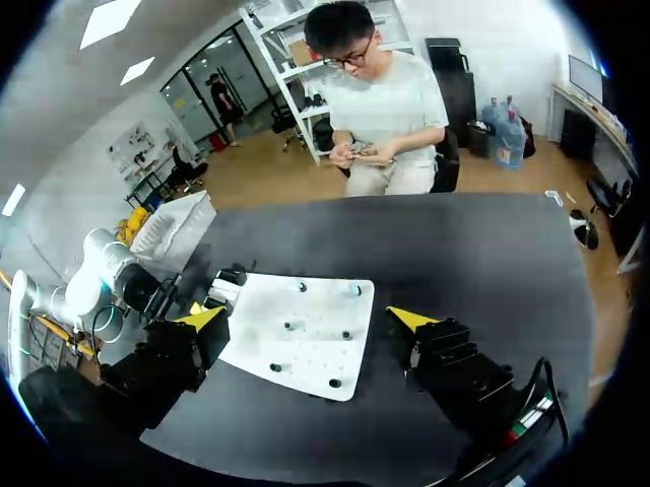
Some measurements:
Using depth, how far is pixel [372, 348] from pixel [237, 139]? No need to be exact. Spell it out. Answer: four hundred eighty-four centimetres
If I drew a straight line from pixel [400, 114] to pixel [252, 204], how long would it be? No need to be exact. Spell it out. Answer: one hundred seventy-one centimetres
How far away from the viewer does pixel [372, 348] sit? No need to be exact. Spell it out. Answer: twenty-two centimetres
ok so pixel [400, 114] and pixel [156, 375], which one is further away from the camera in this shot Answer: pixel [400, 114]
